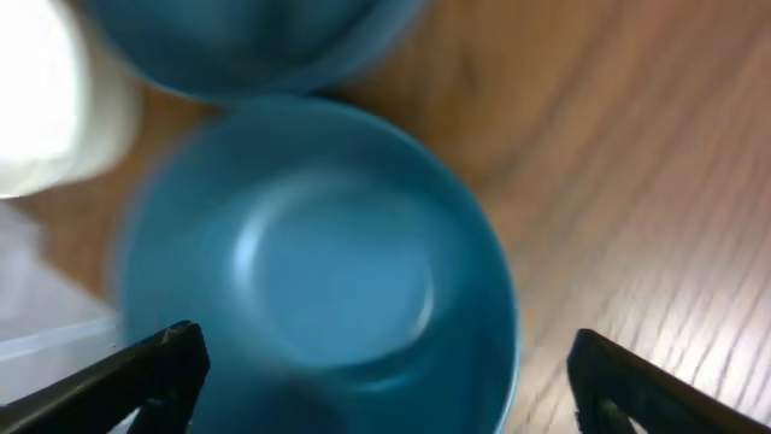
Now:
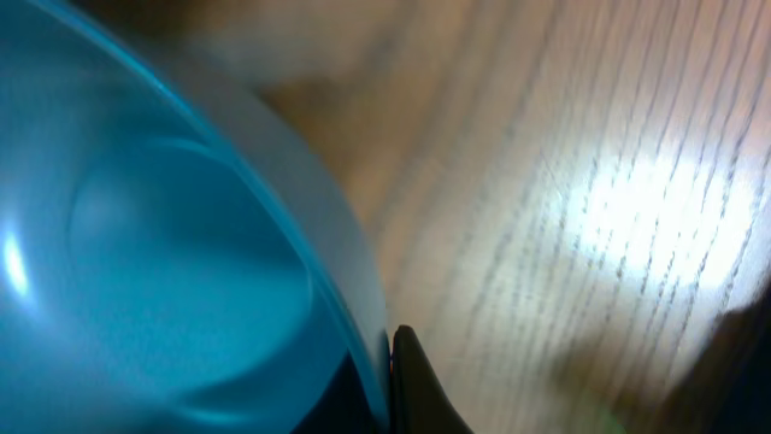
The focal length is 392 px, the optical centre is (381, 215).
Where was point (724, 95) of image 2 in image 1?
out of view
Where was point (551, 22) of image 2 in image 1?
[651, 171]
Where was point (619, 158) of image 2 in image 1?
[697, 291]
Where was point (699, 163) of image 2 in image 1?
out of view
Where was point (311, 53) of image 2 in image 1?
[451, 156]
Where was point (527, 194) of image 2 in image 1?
[608, 304]
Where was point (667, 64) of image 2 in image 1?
[751, 223]
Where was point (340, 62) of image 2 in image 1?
[472, 167]
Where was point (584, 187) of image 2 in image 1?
[661, 309]
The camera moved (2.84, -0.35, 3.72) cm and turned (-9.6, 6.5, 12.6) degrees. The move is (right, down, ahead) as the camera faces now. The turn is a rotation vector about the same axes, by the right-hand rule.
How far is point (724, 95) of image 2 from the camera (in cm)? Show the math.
Match in image 1: out of view, so can't triangulate
Depth by eye ≈ 13.5 cm
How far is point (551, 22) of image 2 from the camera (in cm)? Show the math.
Match in image 1: (651, 171)
Lens distortion: small
Corrected for the turn = (651, 171) rotated by (9.6, -6.5, -12.6) degrees = (578, 56)
Disparity in y = 56 - 22 = 34 px
Pixels from centre = 56 - 215 = -159 px
Depth = (focal length × move down - pixels from centre × move ahead) / disparity = (392 × (-0.35) - (-159) × 3.72) / 34 = (-137.2 - (-591.48)) / 34 = 454.28 / 34 = 13.4 cm
